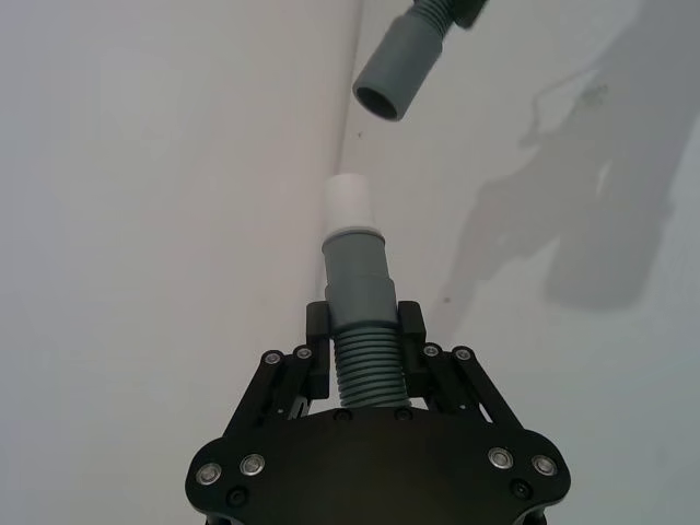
closer to camera (point column 687, row 209 vs point column 669, row 471):
Point column 669, row 471.
sensor-to-point column 177, row 347 distance:
344 millimeters.
depth at point column 646, row 322:
216 millimeters.
range to point column 527, row 161:
314 millimeters.
deeper object, point column 660, row 396 vs point column 466, row 60:
Point column 466, row 60.
Euclidean distance point column 687, row 209 to point column 669, row 471:
139 millimeters.
point column 177, row 347 ↔ point column 466, row 60 distance:
377 millimeters.
